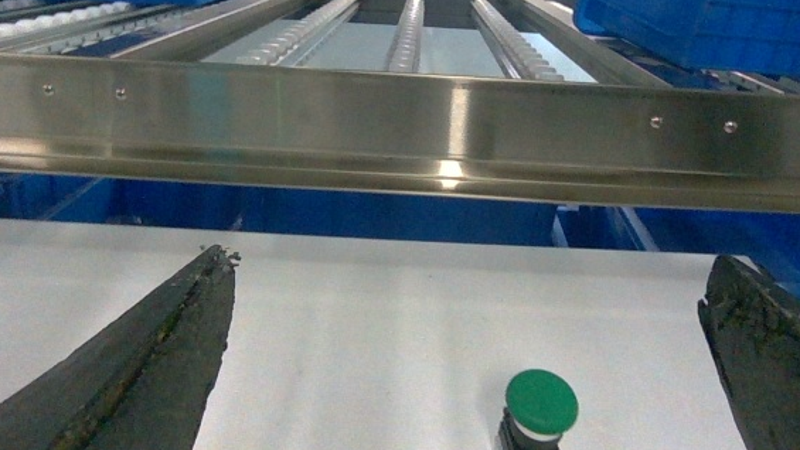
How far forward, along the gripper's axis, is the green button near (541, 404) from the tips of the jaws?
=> Roughly 4.5 in.
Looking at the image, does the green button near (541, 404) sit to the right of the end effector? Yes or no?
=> Yes.
